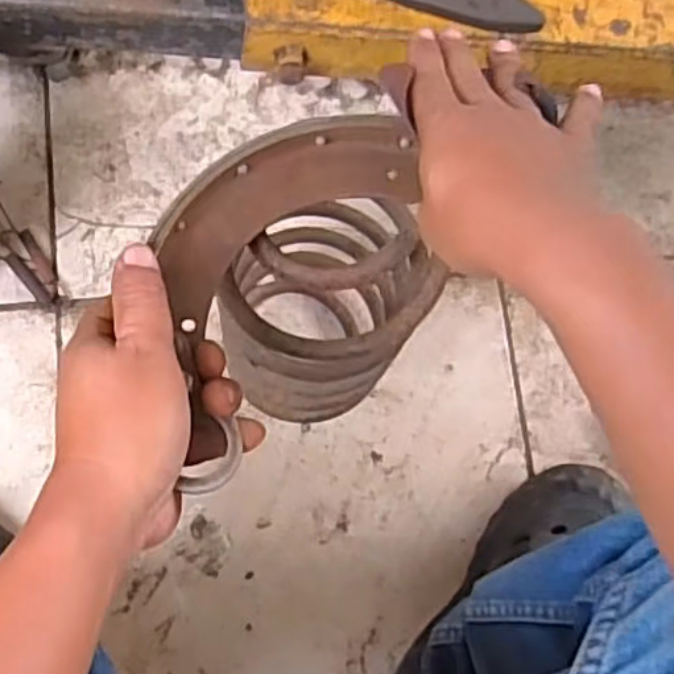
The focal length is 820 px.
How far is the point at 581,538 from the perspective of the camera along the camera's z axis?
502 millimetres

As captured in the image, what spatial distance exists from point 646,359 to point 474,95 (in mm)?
162

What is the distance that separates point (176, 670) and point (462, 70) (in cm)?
51.4

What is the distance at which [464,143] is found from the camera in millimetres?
367

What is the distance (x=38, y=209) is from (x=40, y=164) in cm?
4.3

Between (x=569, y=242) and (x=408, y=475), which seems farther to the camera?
(x=408, y=475)

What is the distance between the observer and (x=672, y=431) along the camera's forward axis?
0.306 m

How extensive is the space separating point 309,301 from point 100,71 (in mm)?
288

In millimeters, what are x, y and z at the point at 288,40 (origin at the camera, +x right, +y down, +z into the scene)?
(-38, -224, 607)

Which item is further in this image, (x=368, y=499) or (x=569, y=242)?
(x=368, y=499)

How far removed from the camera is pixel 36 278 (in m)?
0.696

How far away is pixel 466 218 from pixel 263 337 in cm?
15.2

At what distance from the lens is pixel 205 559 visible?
0.687 metres

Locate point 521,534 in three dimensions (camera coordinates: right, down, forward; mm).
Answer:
(145, 159, 693)

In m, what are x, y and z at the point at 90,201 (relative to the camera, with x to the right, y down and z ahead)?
(-0.225, -0.123, 0.716)

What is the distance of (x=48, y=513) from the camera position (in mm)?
300

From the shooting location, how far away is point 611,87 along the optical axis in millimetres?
684

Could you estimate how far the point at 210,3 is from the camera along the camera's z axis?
1.933 ft

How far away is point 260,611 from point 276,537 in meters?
0.061

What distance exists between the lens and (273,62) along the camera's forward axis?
630 mm
